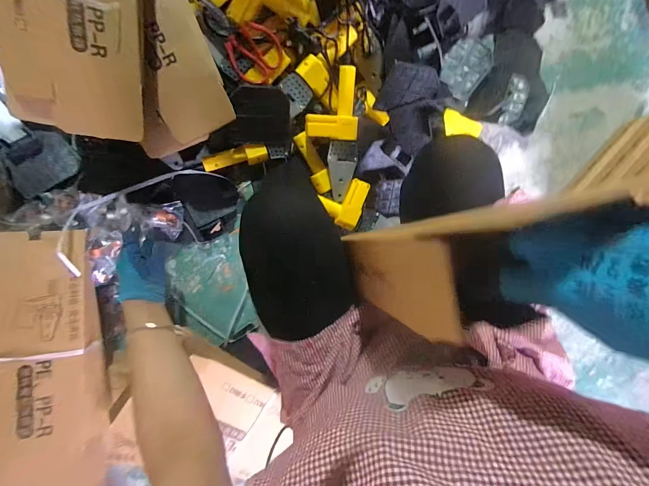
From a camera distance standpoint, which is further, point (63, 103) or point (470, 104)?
point (470, 104)

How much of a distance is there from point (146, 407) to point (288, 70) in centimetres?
68.1

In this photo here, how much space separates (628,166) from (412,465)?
897mm

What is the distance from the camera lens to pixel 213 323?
753 mm

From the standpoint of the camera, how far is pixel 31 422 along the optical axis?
54.2 cm

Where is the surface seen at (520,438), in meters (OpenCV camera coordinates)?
(0.132, 0.131, 0.207)

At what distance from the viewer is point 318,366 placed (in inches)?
15.73

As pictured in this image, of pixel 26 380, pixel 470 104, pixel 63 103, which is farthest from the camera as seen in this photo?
pixel 470 104

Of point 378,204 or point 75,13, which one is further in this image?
point 378,204

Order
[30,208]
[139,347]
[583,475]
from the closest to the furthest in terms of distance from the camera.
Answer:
[583,475] → [139,347] → [30,208]

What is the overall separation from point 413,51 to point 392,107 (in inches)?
5.33

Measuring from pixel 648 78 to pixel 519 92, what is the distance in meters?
0.495

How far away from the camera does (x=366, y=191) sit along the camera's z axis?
2.383ft

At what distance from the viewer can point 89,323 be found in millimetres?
602

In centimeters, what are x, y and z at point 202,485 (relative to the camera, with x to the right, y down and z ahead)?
(-12.1, 24.0, 30.5)

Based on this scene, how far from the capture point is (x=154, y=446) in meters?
0.353

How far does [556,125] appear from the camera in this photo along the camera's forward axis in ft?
2.898

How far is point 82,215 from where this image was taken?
642 mm

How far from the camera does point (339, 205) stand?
72.7 centimetres

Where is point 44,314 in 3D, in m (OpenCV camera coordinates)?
(-0.510, 0.130, 0.562)

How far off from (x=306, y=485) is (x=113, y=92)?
0.609 m

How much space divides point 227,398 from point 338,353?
0.383 metres

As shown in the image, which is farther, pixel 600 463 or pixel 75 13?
pixel 75 13
